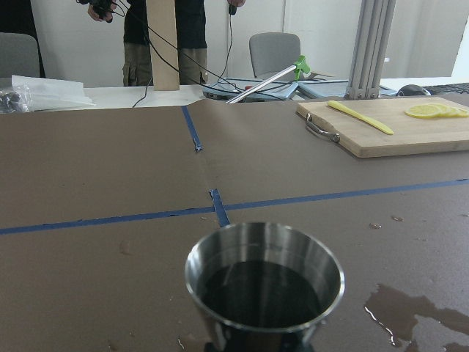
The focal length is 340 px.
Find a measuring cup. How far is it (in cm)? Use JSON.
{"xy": [264, 281], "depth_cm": 14.7}
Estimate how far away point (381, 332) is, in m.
0.22
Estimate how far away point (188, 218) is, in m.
0.34
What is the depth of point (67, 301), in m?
0.24
